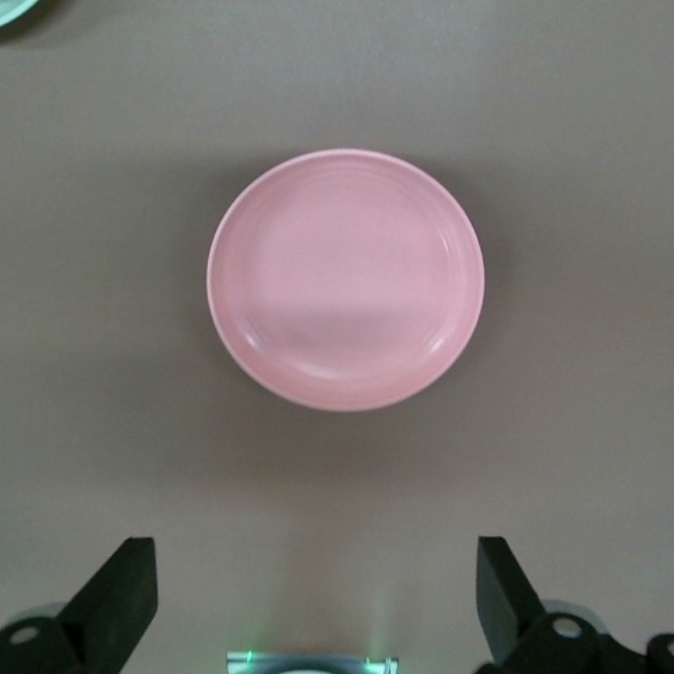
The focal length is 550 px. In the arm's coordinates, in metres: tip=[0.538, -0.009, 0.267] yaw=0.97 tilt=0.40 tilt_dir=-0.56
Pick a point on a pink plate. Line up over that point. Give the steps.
Pink plate: at (346, 281)
Going straight down, the gripper lands at: (330, 257)
Error right in the picture ≈ 0.011 m
Error up in the picture ≈ -0.019 m
Picture right, in the arm's axes = (cos(yaw), sin(yaw)) = (cos(0.97), sin(0.97)) = (0.565, 0.825)
Picture up, in the arm's axes = (-sin(yaw), cos(yaw)) = (-0.825, 0.565)
Move = error right × picture right + error up × picture up = 0.011 × (0.565, 0.825) + (-0.019) × (-0.825, 0.565) = (0.022, -0.002) m
Target = tip + move = (0.538, -0.009) + (0.022, -0.002) = (0.560, -0.011) m
Distance to move = √(0.022² + (-0.002)²) = 0.022 m
Lined up before the move (within 0.02 m)? 0.022 ≥ 0.02, so no
